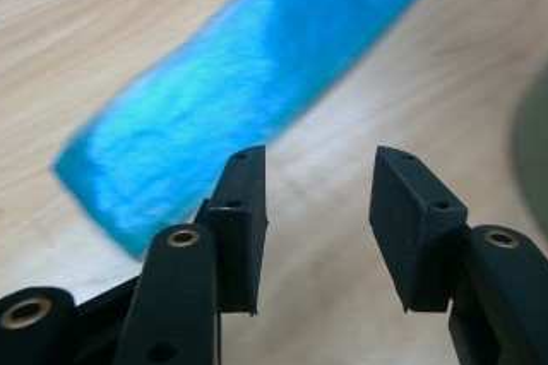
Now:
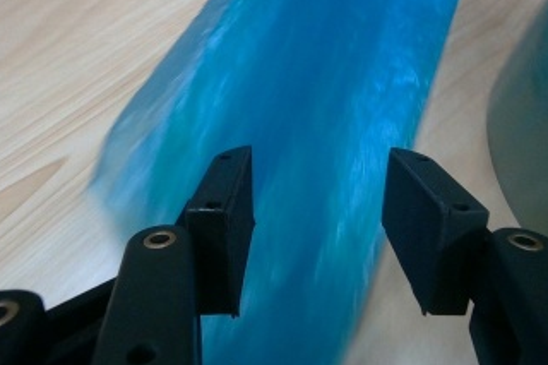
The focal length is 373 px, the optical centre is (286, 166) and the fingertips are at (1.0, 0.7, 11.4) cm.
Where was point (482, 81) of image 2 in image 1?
[502, 101]
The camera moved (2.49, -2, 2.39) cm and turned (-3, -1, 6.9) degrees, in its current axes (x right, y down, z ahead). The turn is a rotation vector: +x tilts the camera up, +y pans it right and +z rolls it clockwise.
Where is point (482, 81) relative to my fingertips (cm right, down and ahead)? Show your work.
Match in image 1: (502, 101)
Lens distortion: small
Without the rotation = (502, 101) rotated by (3, 1, -6.9) degrees = (503, 53)
Parallax in y = 53 − 81 = -28 px
Pixels from centre = 53 − 166 = -113 px
Depth = (focal length × move down − pixels from centre × move ahead) / parallax = (373 × (-2) − (-113) × 2.39) / (-28) = (-746 − (-270.07)) / (-28) = -475.93 / (-28) = 17.0 cm
Right of the camera = (x − centre x) × depth / focal length = (482 − 286) × 17.0 / 373 = 8.9 cm
Down from the camera = (y − centre y) × depth / focal length = (81 − 166) × 17.0 / 373 = -3.9 cm
From the fingertips = (right, down, depth) − fingertips = (8.9, -3.9, 17.0) − (1.0, 0.7, 11.4) = (7.9, -4.6, 5.6) cm
Between the fingers? no
